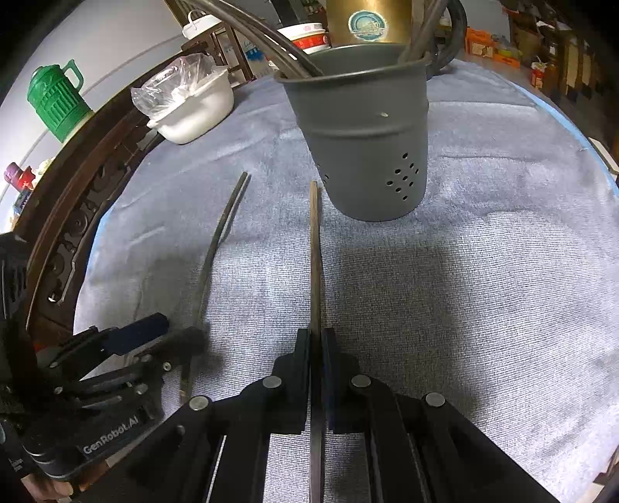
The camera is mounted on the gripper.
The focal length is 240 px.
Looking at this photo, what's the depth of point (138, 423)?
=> It's 0.065 m away.
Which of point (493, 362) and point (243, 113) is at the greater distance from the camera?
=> Point (243, 113), it's more distant.
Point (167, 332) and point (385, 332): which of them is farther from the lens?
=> It's point (167, 332).
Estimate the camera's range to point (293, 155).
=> Roughly 0.208 m.
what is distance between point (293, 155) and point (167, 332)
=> I'd say 0.194 m.
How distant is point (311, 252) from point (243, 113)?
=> They're about 0.325 m apart.
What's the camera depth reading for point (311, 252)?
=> 0.149 m, roughly.
